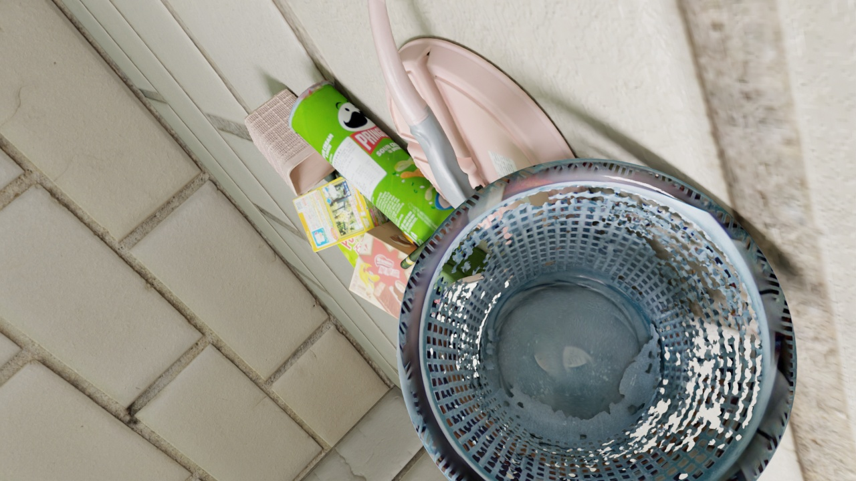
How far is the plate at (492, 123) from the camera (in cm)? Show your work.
Edge pixels: (406, 41), (507, 175)
True span parallel to the image plane ~ 14.6 cm
Span in pixels = sqrt((507 - 406)**2 + (175 - 41)**2) = 168 px
Focal length ~ 610 px
Distance from the camera = focal length * true span / span in pixels = 610 * 14.6 / 168 = 53.0 cm
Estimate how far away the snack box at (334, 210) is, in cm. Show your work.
Edge pixels: (308, 240), (378, 209)
True span parallel to the image plane ~ 11.1 cm
Span in pixels = sqrt((378 - 308)**2 + (240 - 209)**2) = 77 px
Distance from the camera = focal length * true span / span in pixels = 610 * 11.1 / 77 = 87.9 cm
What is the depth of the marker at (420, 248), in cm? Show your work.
Edge pixels: (403, 263), (433, 233)
True span parallel to the image plane ~ 5.3 cm
Span in pixels = sqrt((433 - 403)**2 + (263 - 233)**2) = 42 px
Distance from the camera = focal length * true span / span in pixels = 610 * 5.3 / 42 = 77.0 cm
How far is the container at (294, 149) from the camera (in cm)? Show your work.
Edge pixels: (266, 101), (310, 189)
True span parallel to the image plane ~ 13.9 cm
Span in pixels = sqrt((310 - 266)**2 + (189 - 101)**2) = 98 px
Distance from the camera = focal length * true span / span in pixels = 610 * 13.9 / 98 = 86.5 cm
